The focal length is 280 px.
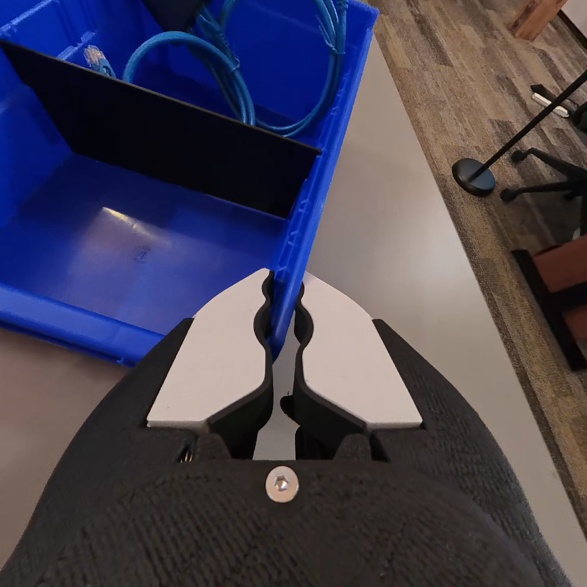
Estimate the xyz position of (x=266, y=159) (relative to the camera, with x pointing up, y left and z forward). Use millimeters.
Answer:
(88, 18, 183)

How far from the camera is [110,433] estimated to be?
61 mm

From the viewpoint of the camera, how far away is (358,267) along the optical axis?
0.25 metres

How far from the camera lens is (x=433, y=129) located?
1.62 m

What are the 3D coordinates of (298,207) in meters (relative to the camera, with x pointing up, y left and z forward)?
(0.051, -0.003, 0.165)

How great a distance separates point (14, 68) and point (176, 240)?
13.3 cm

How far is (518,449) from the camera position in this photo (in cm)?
22.1

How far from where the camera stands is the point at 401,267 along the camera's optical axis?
0.858 ft

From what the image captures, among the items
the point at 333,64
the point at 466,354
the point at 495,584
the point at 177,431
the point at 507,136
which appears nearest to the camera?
the point at 495,584

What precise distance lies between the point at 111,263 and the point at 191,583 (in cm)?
20.0

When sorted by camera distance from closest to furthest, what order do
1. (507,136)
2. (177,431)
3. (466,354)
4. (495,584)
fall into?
(495,584) → (177,431) → (466,354) → (507,136)

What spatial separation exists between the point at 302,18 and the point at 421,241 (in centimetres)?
21.5

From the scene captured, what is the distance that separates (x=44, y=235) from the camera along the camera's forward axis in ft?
0.62

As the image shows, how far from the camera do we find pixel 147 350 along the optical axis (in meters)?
0.13

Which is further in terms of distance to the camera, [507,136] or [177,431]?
[507,136]

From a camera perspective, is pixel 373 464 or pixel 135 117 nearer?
pixel 373 464

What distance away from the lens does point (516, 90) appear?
2049mm

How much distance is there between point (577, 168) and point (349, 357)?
207.6cm

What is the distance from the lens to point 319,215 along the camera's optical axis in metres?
0.13

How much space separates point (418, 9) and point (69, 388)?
3252mm

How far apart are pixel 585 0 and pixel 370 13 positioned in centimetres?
451.2

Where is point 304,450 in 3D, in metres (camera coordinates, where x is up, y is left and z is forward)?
(-0.100, -0.007, 0.181)

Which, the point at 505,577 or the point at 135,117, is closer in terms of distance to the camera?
the point at 505,577
